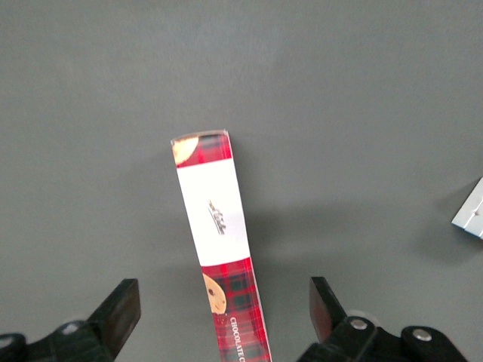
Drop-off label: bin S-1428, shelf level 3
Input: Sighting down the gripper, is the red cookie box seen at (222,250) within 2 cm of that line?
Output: yes
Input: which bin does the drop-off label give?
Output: bin S-1428
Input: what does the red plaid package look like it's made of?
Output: thin printed cardboard
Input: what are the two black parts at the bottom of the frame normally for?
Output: They're gripper fingers, used for grasping and holding objects.
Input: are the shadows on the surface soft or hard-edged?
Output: The shadows are soft and diffuse.
